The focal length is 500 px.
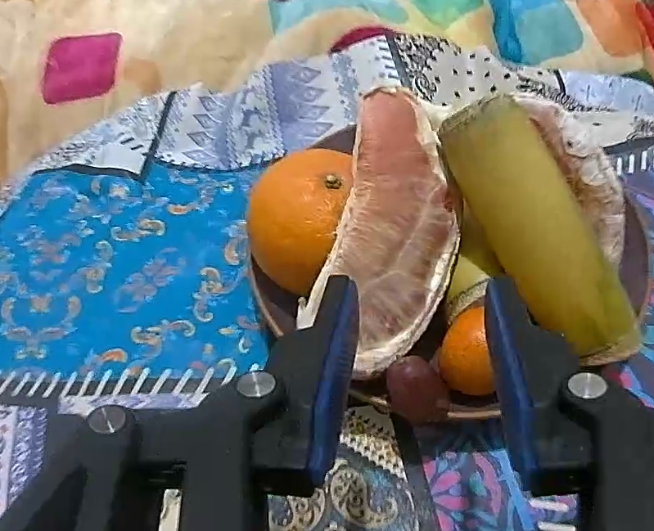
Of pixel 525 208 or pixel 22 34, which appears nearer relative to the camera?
pixel 525 208

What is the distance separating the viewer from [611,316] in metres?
0.160

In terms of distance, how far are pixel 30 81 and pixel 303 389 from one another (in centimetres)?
52.6

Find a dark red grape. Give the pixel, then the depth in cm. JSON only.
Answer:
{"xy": [415, 382], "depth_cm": 16.6}

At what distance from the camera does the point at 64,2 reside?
0.479m

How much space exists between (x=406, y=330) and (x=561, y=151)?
96mm

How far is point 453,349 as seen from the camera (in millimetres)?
171

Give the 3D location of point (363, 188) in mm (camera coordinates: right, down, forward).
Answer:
(13, -28, 180)

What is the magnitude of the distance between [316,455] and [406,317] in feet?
0.363

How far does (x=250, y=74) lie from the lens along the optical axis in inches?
17.48

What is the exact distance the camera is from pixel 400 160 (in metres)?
0.181

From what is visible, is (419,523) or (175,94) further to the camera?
(175,94)

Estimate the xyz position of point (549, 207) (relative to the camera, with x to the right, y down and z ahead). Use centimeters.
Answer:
(7.9, -1.9, 16.6)

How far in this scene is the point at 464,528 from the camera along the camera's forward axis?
164mm

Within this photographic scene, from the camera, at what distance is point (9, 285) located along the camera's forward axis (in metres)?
0.247

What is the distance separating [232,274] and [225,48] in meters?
0.298

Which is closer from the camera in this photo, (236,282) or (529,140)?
(529,140)

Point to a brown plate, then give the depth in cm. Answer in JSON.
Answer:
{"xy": [642, 266], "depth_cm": 20.0}

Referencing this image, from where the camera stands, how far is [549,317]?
17.1cm
